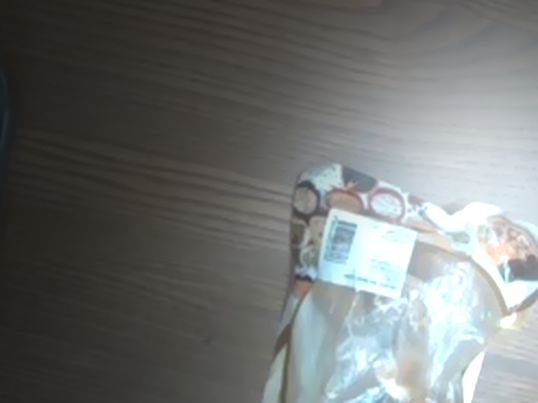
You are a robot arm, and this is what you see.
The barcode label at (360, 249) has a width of 4.8 cm.
